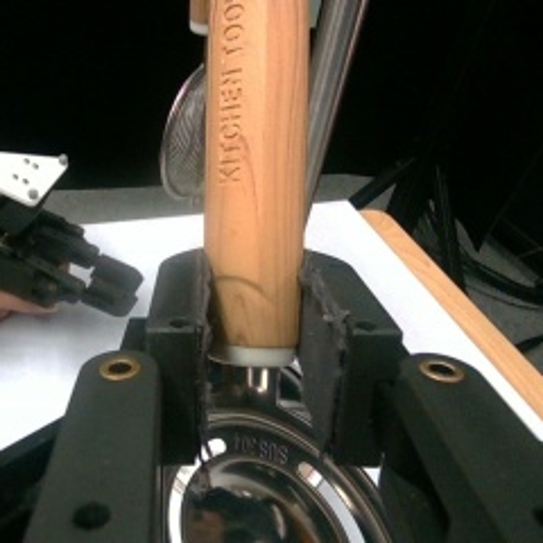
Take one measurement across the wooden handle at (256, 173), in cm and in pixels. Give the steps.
Physical span ≈ 2.1 cm
Opposite edges: (207, 172), (304, 174)
Span in the image = √((304 − 207)² + (174 − 172)²) = 97 px
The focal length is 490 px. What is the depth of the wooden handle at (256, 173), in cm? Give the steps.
Depth = focal length × physical span / span in the image = 490 × 2.1 / 97 = 10.6 cm
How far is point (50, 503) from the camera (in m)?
0.049
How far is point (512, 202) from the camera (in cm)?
151.0
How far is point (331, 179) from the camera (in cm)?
175.8
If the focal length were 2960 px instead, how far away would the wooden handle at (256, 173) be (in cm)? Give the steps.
Depth = focal length × physical span / span in the image = 2960 × 2.1 / 97 = 64.1 cm
